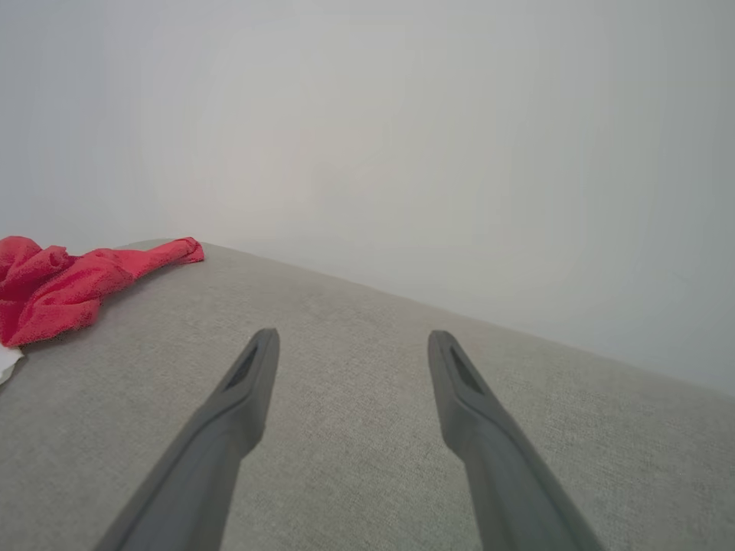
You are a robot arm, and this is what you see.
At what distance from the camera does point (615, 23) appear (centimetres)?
33.9 centimetres
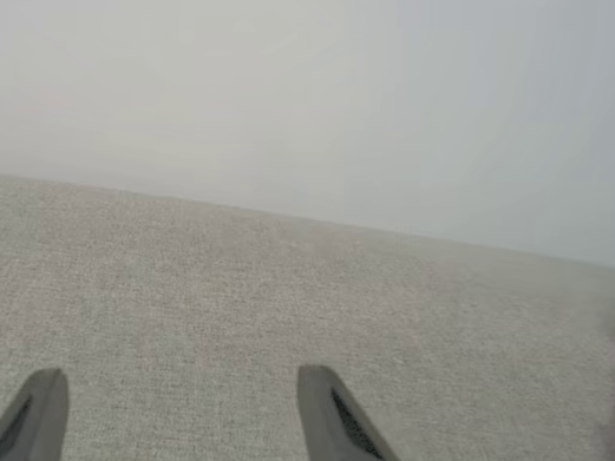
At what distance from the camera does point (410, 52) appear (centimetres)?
54.3 centimetres
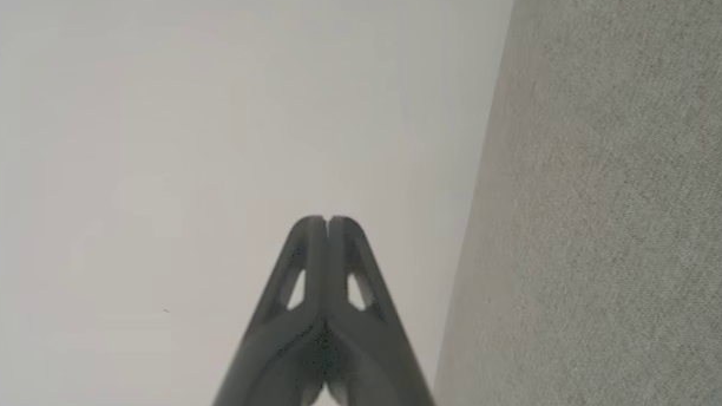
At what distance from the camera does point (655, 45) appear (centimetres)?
22.1 centimetres
